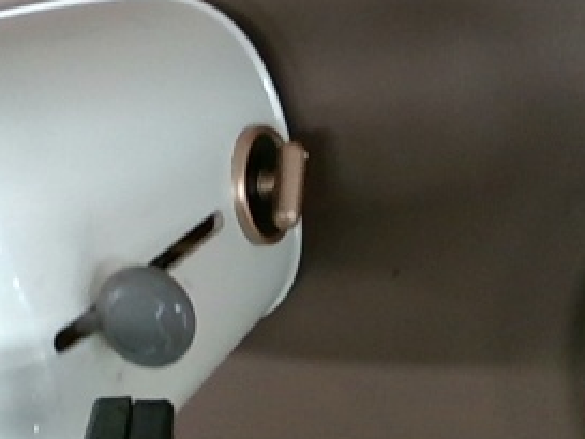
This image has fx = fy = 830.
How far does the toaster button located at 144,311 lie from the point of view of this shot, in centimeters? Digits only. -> 18.1
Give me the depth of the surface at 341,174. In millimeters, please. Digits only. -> 308
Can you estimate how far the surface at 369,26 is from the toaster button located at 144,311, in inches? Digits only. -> 5.8
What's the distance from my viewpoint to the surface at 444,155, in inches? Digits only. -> 11.5
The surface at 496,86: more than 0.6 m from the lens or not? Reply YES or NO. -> NO
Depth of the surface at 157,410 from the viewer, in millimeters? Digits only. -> 149
